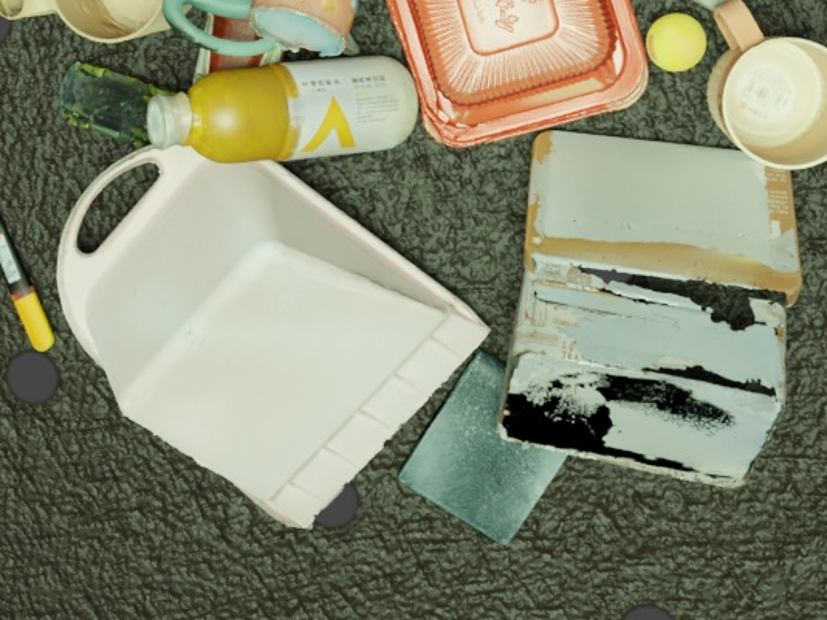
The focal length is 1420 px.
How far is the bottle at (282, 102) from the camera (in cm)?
97.8
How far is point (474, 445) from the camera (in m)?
1.032
